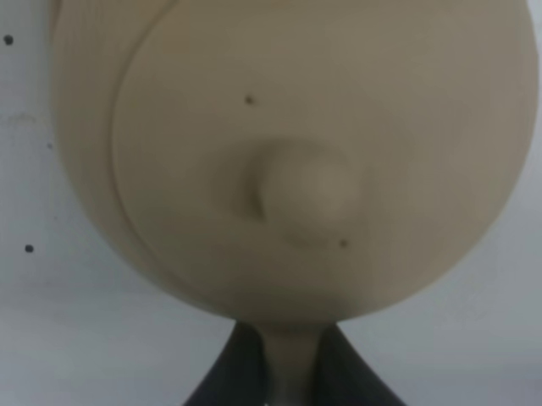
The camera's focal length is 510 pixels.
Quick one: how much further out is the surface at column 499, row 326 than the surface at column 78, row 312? 27 millimeters
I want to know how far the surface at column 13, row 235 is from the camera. 140 millimeters
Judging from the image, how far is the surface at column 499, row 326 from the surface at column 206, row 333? 102 millimeters
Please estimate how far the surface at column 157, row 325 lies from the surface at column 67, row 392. 40 millimeters
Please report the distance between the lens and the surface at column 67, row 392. 169 millimeters
